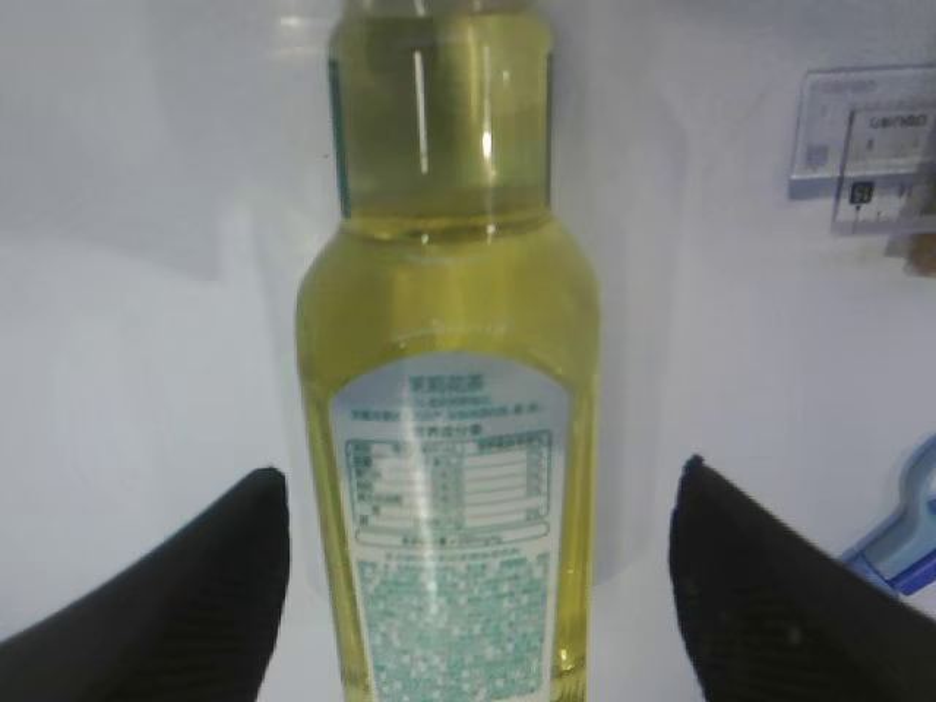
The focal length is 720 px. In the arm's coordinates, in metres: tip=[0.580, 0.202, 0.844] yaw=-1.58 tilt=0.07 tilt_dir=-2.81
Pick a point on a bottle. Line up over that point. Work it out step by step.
Bottle: pixel (446, 318)
Where the gripper would land: (480, 478)
Error right in the image ~ -0.005 m
Error up in the image ~ 0.030 m
Image right, in the arm's axes = (cos(yaw), sin(yaw)) = (cos(-1.58), sin(-1.58)) = (-0.009, -1.000)
Image up, in the arm's axes = (-sin(yaw), cos(yaw)) = (1.000, -0.009)
Move = error right * image right + error up * image up = -0.005 * (-0.009, -1.000) + 0.030 * (1.000, -0.009) = (0.030, 0.005) m
Goal = tip + move = (0.580, 0.202) + (0.030, 0.005) = (0.610, 0.207) m
Length of the move = sqrt(0.030**2 + 0.005**2) = 0.030 m
Lined up before the move (within 0.02 m)? 0.030 >= 0.02, so no
